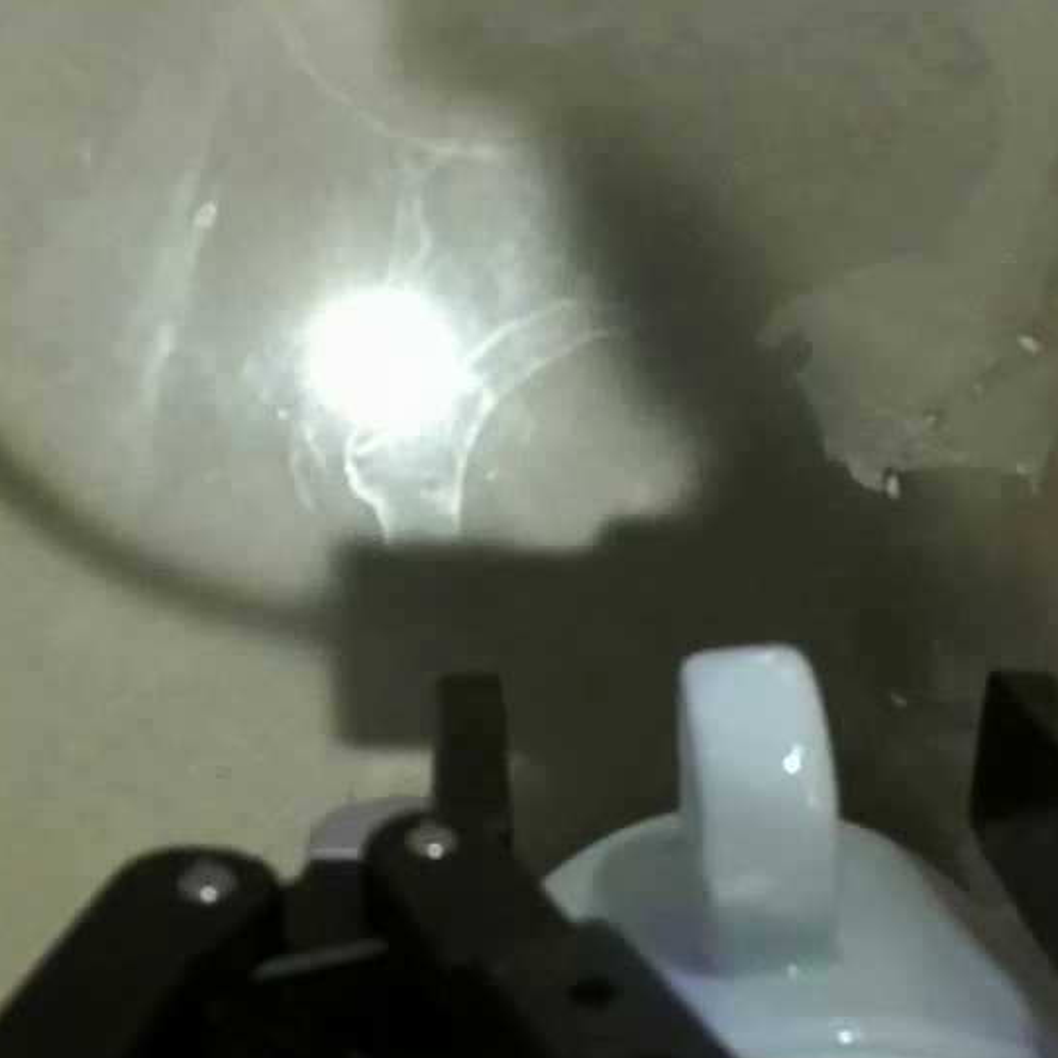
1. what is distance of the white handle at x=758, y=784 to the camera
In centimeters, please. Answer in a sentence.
Along the camera's viewing axis, the white handle at x=758, y=784 is 13.9 cm out.
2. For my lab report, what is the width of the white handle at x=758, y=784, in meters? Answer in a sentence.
The white handle at x=758, y=784 measures 0.015 m across.
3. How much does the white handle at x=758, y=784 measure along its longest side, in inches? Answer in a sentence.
The maximum extent of the white handle at x=758, y=784 is roughly 1.2 in.
